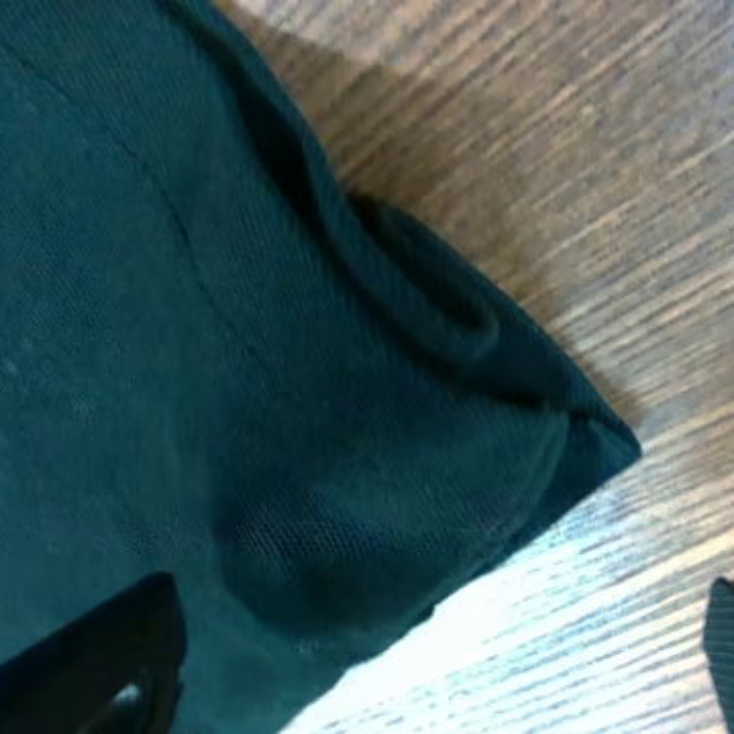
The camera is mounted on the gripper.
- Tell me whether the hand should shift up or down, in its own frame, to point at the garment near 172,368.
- Up
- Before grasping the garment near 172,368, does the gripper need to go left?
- Yes
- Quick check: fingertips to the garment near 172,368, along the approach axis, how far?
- 1.8 centimeters
